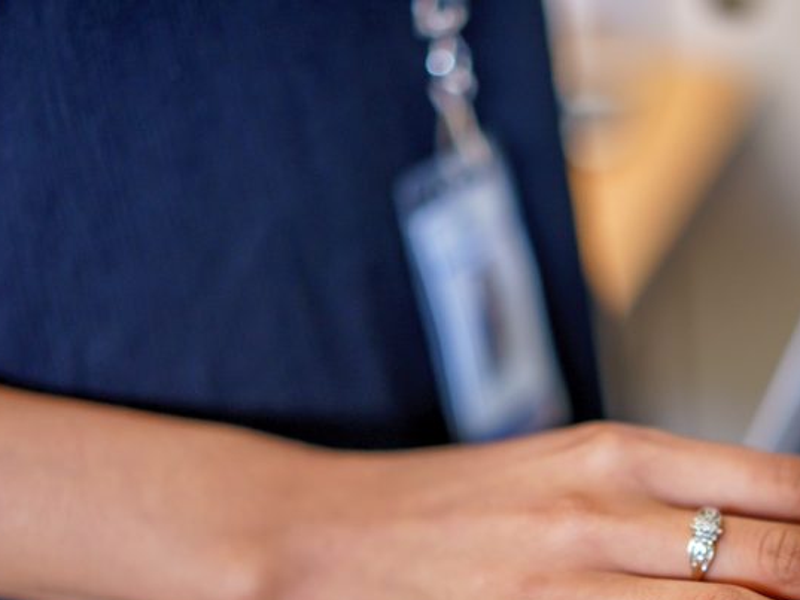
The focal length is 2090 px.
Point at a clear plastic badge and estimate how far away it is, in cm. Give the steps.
Location: (478, 298)
Edge pixels: (446, 151), (513, 435)
Size in the image = sqrt((513 - 446)**2 + (435 - 151)**2) = 292 px
Physical size ~ 8.9 cm
Distance from the camera = focal length * physical size / size in the image = 2090 * 8.9 / 292 = 63.7 cm
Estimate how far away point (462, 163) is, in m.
0.634
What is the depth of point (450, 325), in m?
0.630
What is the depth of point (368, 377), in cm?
60.1
